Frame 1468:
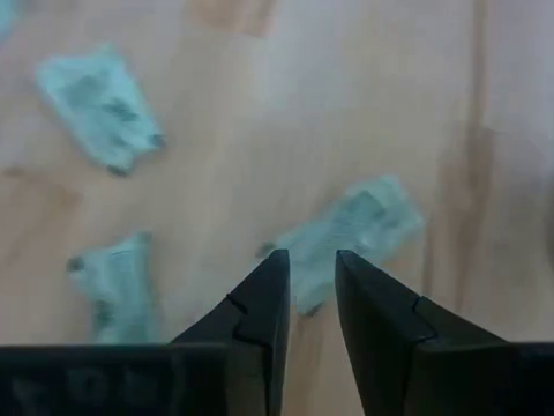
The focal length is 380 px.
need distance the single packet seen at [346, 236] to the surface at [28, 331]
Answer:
approx. 11.2 cm
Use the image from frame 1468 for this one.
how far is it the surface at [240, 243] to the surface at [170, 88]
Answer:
approx. 7.4 cm
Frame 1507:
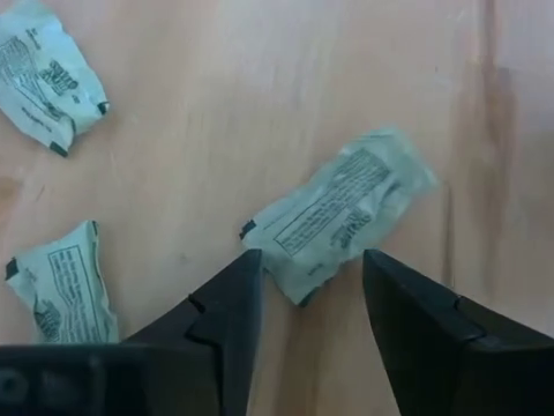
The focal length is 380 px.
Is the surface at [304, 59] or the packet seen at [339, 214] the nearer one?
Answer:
the packet seen at [339, 214]
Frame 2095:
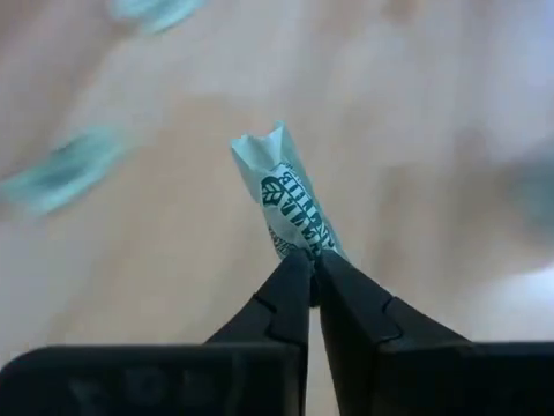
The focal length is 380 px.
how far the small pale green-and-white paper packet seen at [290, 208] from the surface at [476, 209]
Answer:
approx. 19.0 cm
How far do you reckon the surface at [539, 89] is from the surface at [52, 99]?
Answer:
approx. 37.0 cm
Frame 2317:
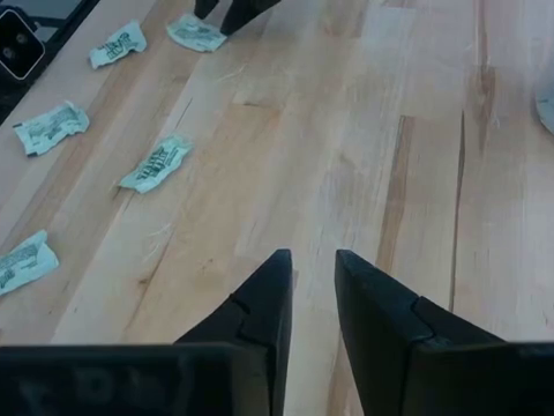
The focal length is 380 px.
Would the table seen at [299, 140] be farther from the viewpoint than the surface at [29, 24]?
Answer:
no
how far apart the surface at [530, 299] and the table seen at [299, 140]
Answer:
approx. 17.5 cm
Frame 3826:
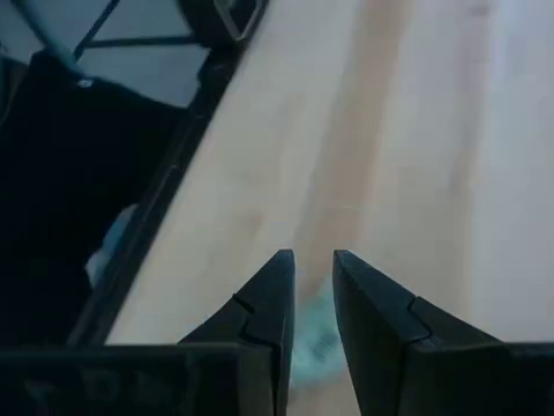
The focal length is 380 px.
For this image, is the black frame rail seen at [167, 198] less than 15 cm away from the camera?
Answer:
no
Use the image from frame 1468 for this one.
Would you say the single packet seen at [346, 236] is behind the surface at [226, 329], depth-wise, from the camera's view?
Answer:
yes
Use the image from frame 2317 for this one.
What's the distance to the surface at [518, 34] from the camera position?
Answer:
approx. 30.4 cm
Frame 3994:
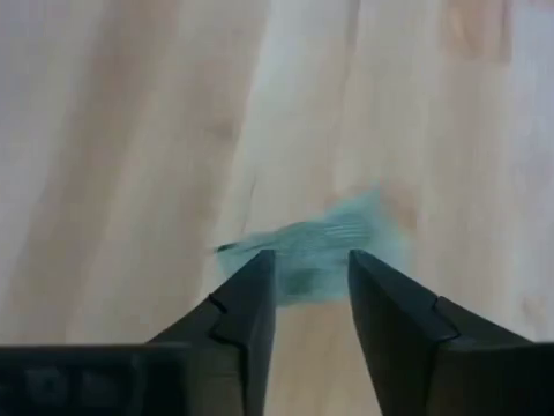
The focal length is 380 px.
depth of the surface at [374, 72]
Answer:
approx. 19.1 cm
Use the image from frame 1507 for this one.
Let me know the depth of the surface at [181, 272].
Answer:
approx. 10.9 cm
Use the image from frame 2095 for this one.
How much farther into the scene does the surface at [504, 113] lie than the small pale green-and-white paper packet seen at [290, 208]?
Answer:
approx. 18.6 cm
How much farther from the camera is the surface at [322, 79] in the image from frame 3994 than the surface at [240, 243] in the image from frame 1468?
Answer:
4.8 cm
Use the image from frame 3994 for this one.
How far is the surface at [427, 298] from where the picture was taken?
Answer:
approx. 7.5 cm
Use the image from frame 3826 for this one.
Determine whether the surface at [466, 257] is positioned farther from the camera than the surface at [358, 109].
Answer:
no
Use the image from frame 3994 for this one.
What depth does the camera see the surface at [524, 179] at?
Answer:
approx. 18.4 cm
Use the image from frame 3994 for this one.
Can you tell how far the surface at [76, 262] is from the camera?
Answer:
approx. 15.2 cm
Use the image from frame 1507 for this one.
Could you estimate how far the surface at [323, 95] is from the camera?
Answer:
approx. 12.8 cm
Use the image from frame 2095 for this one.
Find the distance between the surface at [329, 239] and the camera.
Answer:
approx. 11.0 cm
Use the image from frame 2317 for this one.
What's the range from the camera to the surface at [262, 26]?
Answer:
approx. 34.2 cm
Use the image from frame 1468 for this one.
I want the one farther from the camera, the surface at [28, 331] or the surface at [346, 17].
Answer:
the surface at [346, 17]
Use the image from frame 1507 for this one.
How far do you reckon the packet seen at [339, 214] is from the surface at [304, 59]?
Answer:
approx. 5.9 cm
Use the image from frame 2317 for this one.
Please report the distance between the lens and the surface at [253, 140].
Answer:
approx. 27.9 cm
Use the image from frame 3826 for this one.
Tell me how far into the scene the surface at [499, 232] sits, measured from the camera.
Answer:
approx. 14.1 cm
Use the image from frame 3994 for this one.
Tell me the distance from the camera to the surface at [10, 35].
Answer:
approx. 17.5 cm
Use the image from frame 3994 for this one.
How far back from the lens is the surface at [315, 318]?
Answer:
approx. 15.5 cm
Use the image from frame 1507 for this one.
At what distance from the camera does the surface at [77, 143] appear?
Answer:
approx. 11.9 cm
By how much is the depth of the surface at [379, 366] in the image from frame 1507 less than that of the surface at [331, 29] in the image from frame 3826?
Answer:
12.3 cm
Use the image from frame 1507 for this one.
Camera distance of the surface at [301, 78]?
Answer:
approx. 13.0 cm
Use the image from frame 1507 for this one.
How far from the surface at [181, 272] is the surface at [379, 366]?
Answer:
approx. 6.1 cm
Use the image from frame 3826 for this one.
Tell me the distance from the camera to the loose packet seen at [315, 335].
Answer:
approx. 13.6 cm
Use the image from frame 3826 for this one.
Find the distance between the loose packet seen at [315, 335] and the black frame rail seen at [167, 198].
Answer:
approx. 10.6 cm
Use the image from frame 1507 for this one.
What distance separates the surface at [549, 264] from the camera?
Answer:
approx. 11.4 cm
